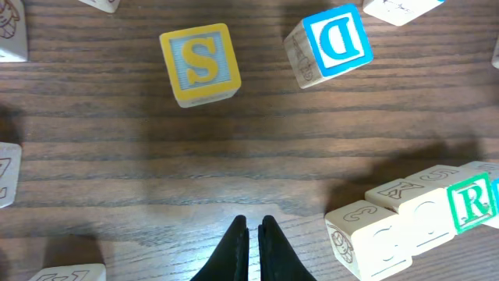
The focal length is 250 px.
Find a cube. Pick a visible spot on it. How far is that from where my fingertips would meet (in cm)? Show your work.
Where the fingertips would meet: at (248, 230), depth ≈ 9.5 cm
Cube: at (326, 43), depth ≈ 12.2 cm
Forward = object depth - fingertip depth = 12.2 - 9.5 = 2.7 cm
Right of the fingertips ≈ 3.7 cm
Down from the fingertips ≈ -8.0 cm
Total distance = √(forward² + right² + down²) = √(2.7² + 3.7² + (-8.0)²) = 9.2 cm
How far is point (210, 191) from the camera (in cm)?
14.2
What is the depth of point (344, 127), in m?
0.157
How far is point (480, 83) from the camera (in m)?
0.176
